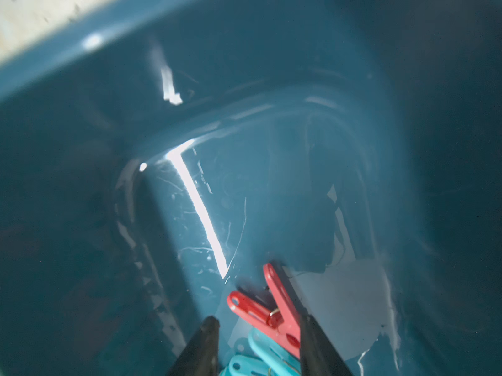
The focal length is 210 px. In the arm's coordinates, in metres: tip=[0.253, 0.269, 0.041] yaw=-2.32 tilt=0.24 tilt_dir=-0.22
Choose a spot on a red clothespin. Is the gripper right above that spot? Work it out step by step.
Red clothespin: at (281, 312)
Spot straight below the gripper: (266, 287)
Gap right in the image ≈ 0.009 m
Gap up in the image ≈ -0.012 m
Image right, in the arm's axes = (cos(yaw), sin(yaw)) = (cos(-2.32), sin(-2.32)) = (-0.681, -0.732)
Image up, in the arm's axes = (-sin(yaw), cos(yaw)) = (0.732, -0.681)
Move = gap right · image right + gap up · image up = 0.009 · (-0.681, -0.732) + (-0.012) · (0.732, -0.681) = (-0.015, 0.002) m
Target = tip + move = (0.253, 0.269) + (-0.015, 0.002) = (0.238, 0.271) m
Distance to move = √((-0.015)² + 0.002²) = 0.015 m
Lined up (within 0.02 m)? 0.015 < 0.02, so yes
